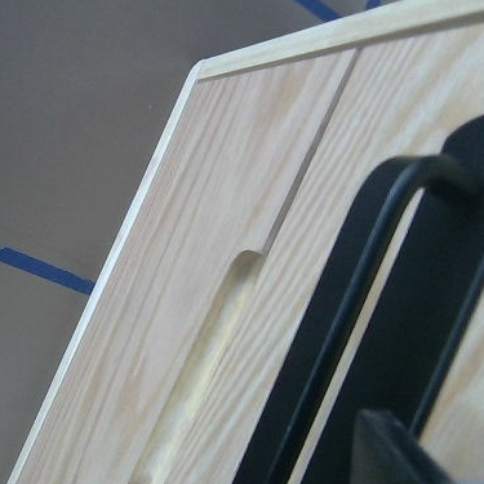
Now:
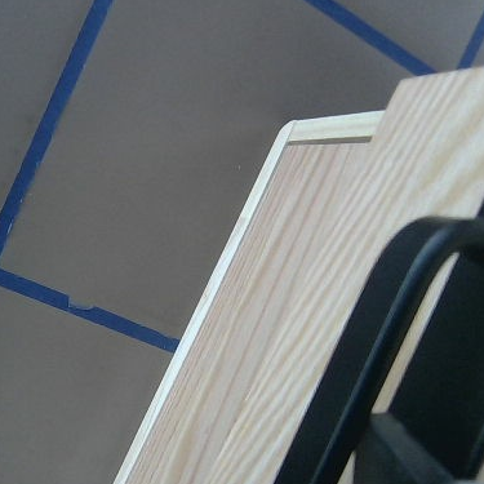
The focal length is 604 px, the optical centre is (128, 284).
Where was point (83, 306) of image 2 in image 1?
out of view
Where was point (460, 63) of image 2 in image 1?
[366, 7]
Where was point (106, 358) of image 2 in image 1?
[19, 300]
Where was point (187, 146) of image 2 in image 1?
[96, 83]
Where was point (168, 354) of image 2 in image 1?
[83, 296]
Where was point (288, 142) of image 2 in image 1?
[197, 80]
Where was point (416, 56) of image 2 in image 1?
out of view
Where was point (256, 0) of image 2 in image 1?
out of view
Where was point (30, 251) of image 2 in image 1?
out of view
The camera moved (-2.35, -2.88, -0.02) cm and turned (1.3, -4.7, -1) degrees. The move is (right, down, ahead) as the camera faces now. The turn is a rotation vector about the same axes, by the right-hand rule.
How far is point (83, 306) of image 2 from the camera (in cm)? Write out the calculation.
In image 1: out of view, so can't triangulate
Depth ≈ 37.1 cm
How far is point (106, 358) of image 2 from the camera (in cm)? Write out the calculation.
In image 1: (19, 300)
Lens distortion: small
With the camera's turn undone = (19, 300) rotated by (-1.3, 4.7, 1) degrees = (69, 312)
Parallax in y = 312 - 358 = -46 px
Pixels from centre = 312 - 284 = 28 px
Depth = (focal length · move down - pixels from centre · move ahead) / parallax = (604 · (-2.88) - 28 · (-0.02)) / (-46) = (-1739.52 - (-0.56)) / (-46) = -1738.96 / (-46) = 37.8 cm
